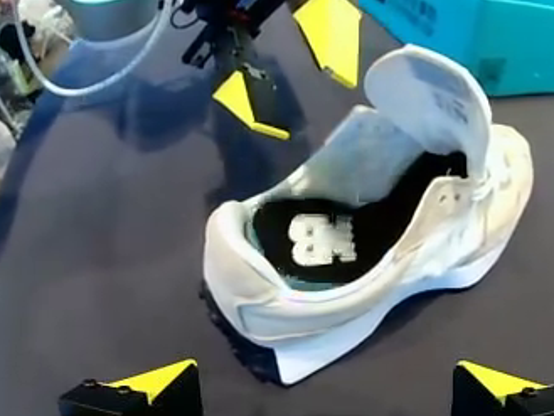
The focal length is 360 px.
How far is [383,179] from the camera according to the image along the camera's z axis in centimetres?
21.8

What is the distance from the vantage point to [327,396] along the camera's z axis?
20.6cm

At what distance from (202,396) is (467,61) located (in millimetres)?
421

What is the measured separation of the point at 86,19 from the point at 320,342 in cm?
35.6

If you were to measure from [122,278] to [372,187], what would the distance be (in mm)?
220

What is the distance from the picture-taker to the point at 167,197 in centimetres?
33.5

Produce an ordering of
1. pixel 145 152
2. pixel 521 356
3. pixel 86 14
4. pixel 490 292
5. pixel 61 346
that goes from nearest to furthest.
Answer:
pixel 521 356
pixel 490 292
pixel 61 346
pixel 86 14
pixel 145 152

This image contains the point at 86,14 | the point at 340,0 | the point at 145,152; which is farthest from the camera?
the point at 145,152

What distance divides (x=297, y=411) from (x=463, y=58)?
0.395m

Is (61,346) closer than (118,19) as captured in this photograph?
Yes

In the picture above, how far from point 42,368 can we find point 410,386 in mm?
303

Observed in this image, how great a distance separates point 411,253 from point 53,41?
170.76 inches

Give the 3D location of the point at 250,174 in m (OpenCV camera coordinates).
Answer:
(-0.026, -0.032, 0.339)

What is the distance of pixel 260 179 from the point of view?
13.09 inches

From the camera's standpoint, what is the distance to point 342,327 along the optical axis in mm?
189

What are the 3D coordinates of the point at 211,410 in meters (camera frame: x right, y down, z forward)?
(-0.049, 0.135, 0.210)

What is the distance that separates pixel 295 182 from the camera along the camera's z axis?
21.0 cm

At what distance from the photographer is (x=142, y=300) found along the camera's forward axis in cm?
27.0

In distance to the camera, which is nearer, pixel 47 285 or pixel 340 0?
pixel 340 0

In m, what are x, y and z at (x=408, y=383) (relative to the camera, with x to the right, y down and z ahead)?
(0.085, 0.116, 0.202)

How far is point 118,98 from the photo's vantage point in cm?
48.0

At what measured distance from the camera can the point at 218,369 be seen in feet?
0.747

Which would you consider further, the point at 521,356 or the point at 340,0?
the point at 521,356
